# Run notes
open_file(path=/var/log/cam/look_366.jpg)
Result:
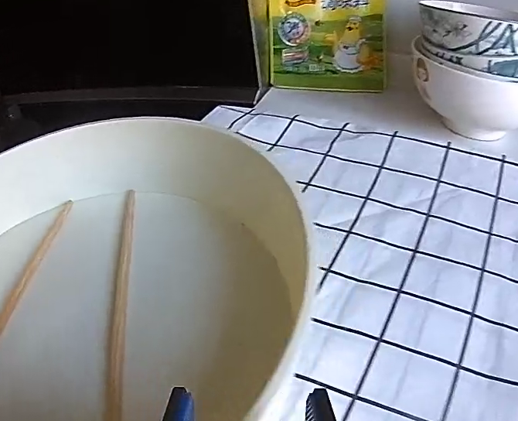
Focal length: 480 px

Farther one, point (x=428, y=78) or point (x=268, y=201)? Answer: point (x=428, y=78)
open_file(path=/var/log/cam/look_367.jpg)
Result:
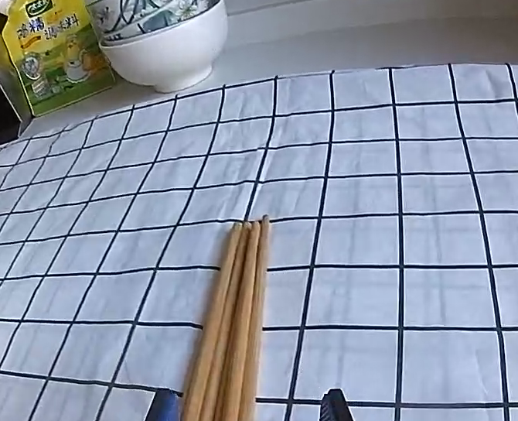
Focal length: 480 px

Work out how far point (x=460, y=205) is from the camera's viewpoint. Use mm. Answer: about 256 millimeters
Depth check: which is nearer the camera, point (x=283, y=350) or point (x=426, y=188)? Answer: point (x=283, y=350)
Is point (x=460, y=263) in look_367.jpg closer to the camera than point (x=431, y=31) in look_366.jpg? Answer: yes
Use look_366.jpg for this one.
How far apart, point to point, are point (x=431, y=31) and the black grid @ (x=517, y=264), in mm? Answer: about 204 millimeters
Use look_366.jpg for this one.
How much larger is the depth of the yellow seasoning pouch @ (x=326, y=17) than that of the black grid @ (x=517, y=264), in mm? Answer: about 195 millimeters
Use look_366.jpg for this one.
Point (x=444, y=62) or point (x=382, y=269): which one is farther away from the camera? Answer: point (x=444, y=62)
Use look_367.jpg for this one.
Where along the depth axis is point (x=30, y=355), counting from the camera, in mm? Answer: about 253 millimeters
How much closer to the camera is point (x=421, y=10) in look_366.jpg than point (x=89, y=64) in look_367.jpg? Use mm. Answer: 175 millimeters
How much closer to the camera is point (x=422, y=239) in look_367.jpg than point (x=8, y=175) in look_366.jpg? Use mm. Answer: 69 millimeters
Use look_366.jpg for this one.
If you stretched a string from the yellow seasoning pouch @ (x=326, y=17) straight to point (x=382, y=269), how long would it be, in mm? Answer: about 307 millimeters
